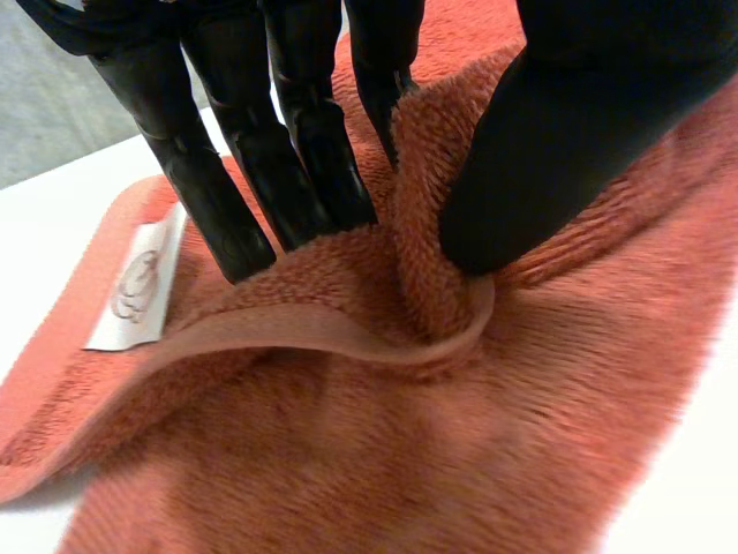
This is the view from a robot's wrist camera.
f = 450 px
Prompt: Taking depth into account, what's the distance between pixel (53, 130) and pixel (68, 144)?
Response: 0.020 m

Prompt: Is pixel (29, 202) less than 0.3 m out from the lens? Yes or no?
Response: No

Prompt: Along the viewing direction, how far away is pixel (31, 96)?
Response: 0.514 m

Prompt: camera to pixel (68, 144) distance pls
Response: 0.548 m

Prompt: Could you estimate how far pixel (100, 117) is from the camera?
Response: 0.563 m

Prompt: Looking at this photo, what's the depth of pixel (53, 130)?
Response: 0.536 m

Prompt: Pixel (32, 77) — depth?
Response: 0.510 m

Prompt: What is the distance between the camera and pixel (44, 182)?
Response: 0.518 m

